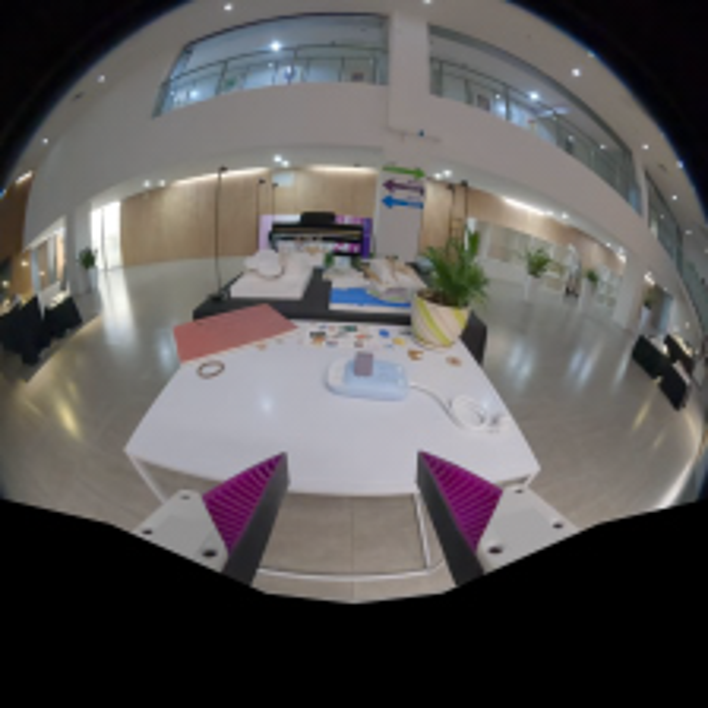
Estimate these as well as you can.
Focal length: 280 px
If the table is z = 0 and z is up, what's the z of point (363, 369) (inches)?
approx. 2.0 inches
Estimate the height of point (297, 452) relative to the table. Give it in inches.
approx. 0.0 inches
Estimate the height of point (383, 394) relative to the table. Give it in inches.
approx. 0.6 inches
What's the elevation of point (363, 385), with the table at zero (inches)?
approx. 1.1 inches
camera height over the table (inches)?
approx. 14.6 inches
